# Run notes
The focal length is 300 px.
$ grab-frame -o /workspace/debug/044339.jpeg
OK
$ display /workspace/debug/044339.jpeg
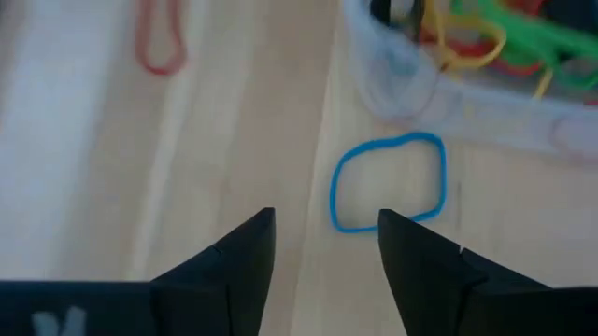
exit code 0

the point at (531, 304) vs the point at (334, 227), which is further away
the point at (334, 227)

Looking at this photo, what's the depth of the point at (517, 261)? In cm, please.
about 13.6 centimeters

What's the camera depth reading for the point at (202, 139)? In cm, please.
about 17.0 centimeters

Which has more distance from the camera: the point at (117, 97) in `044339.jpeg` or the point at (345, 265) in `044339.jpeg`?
the point at (117, 97) in `044339.jpeg`

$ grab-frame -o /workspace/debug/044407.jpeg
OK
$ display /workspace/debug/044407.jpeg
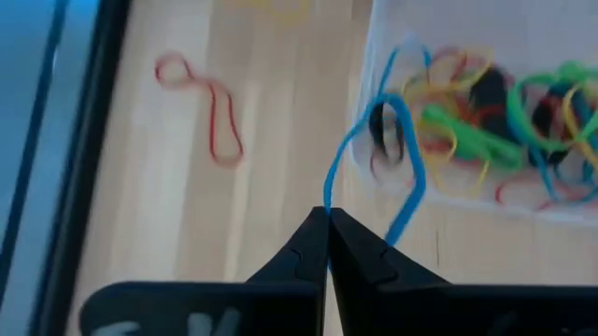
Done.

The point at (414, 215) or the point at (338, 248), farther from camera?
the point at (414, 215)

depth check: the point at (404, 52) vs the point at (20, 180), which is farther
the point at (20, 180)

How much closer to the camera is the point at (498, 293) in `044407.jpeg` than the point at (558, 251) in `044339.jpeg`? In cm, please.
10.0 centimeters

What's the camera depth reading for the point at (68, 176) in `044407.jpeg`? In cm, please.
about 29.3 centimeters

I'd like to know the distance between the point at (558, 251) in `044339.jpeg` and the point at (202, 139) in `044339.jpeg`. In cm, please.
about 18.3 centimeters

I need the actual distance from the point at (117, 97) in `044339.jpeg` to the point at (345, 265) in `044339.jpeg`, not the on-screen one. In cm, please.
about 16.6 centimeters

